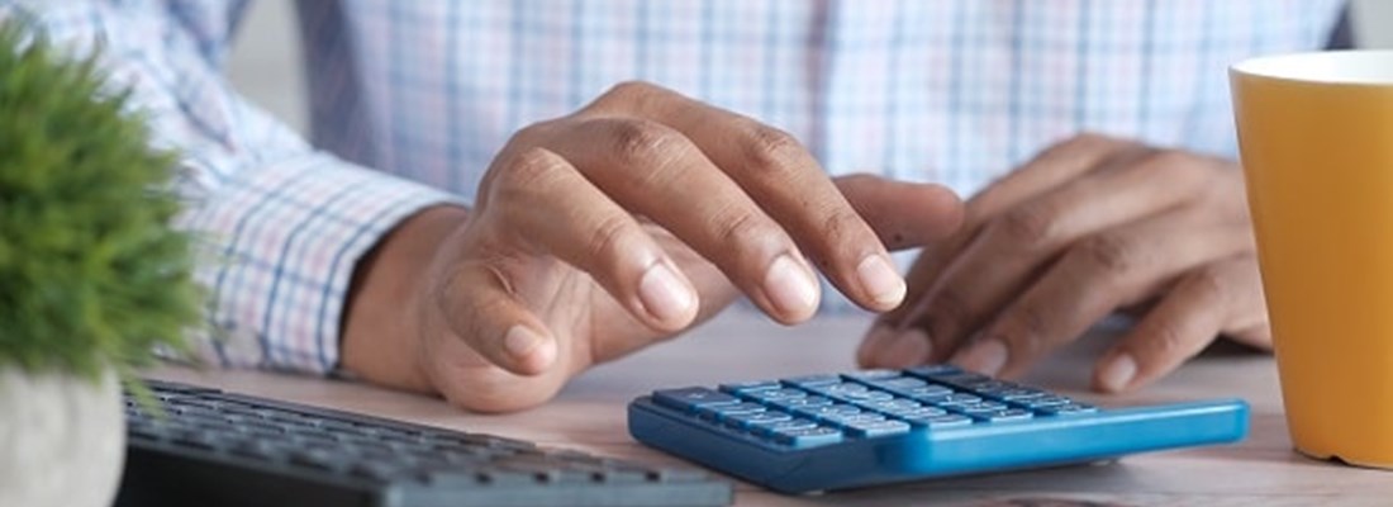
**Question:** Please identify which of the blue calculator and pixel [65, 79] is nearest the camera.
**Answer:** Pixel [65, 79] sits closer.

**Question:** Please identify which of pixel [1016, 293] and pixel [1322, 307] is nearest the camera.
**Answer:** Pixel [1322, 307] sits closer.

**Question:** What is the depth value of pixel [67, 218]?
**Answer:** 0.693 m, roughly.

**Question:** What is the Euclidean distance between pixel [1322, 307] and the blue calculator @ [908, 427]?
**Answer:** Close to 0.113 m.

